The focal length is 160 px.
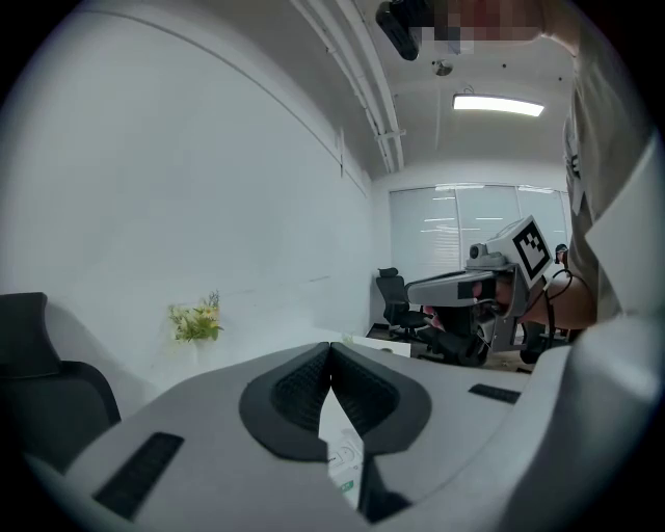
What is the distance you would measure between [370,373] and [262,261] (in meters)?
0.542

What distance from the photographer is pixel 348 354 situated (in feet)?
0.299

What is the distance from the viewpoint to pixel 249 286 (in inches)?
19.34

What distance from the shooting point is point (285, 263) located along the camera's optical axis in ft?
2.115

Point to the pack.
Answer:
(346, 457)

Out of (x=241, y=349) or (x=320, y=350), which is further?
(x=241, y=349)

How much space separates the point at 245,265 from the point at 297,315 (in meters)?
0.366

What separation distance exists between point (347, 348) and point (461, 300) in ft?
0.454

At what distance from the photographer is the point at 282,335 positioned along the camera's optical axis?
0.633m

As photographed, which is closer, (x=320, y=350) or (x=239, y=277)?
(x=320, y=350)

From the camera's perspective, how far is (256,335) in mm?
520

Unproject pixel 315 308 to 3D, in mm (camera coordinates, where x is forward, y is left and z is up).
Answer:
(847, 85, -237)

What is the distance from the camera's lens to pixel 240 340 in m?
0.461

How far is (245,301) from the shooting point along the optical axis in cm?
48.0

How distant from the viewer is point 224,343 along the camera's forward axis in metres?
0.406

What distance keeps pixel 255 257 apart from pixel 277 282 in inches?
5.92

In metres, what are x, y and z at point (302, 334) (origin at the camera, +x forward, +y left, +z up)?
(0.753, 0.142, -0.351)
